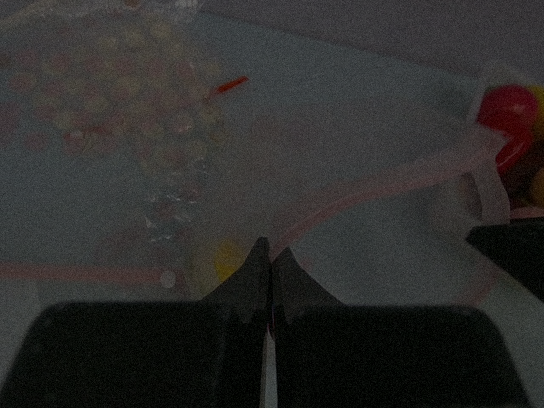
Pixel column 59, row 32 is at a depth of 45.0cm.
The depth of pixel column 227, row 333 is 3.6cm.
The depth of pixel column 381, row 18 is 56.1cm.
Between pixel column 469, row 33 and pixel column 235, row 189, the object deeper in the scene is pixel column 469, row 33.
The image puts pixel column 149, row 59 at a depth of 46.6cm.
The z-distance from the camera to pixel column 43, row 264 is 33.2cm.
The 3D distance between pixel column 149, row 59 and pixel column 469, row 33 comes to 54.7cm.
